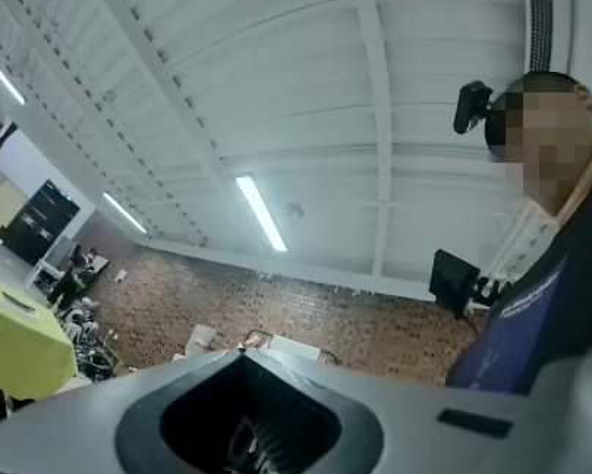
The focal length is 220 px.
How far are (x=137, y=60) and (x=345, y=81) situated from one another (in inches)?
67.55

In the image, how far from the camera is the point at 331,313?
2.789m

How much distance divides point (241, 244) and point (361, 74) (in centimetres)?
321.7

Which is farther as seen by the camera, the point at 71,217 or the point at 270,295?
the point at 71,217

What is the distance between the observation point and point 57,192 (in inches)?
214.50

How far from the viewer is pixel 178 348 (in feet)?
9.246

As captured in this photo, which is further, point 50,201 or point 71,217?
point 71,217

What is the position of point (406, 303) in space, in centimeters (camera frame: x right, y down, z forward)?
(138.1, 79.2, 266.5)

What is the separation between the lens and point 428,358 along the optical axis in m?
2.217

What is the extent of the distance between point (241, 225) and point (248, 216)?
18.49 inches

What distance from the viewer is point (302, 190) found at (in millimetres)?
2447

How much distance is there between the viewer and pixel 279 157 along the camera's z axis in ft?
7.129

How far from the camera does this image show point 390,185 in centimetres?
189.0

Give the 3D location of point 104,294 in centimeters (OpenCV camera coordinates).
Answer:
(-440.4, 139.1, 388.8)

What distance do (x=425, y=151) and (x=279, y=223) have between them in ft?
6.409

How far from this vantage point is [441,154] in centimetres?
170.0

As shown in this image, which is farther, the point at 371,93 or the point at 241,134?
the point at 241,134
